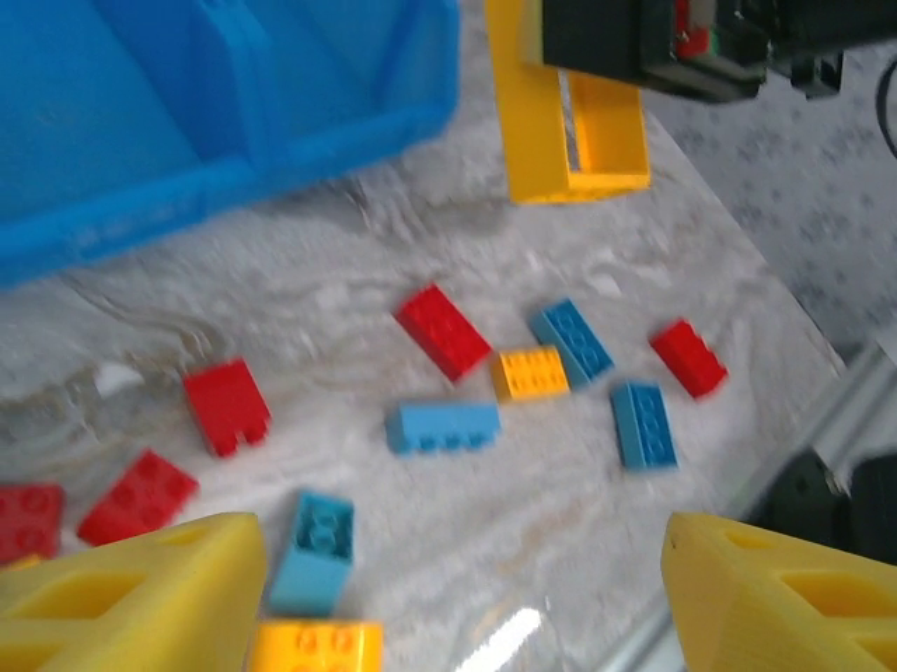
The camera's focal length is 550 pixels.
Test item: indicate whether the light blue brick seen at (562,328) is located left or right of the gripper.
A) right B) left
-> A
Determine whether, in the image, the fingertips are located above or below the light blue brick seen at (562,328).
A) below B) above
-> A
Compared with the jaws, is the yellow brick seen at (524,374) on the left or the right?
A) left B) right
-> B
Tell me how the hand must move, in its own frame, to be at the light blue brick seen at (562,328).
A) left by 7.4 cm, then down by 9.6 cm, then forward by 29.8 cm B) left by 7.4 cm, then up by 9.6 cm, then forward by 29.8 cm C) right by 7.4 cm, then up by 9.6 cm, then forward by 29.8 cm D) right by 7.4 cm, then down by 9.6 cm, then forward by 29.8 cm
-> D
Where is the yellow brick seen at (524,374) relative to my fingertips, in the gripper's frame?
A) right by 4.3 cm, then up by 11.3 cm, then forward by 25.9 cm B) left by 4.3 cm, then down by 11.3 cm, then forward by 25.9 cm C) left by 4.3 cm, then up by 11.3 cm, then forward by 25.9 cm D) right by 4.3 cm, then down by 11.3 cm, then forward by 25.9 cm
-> D
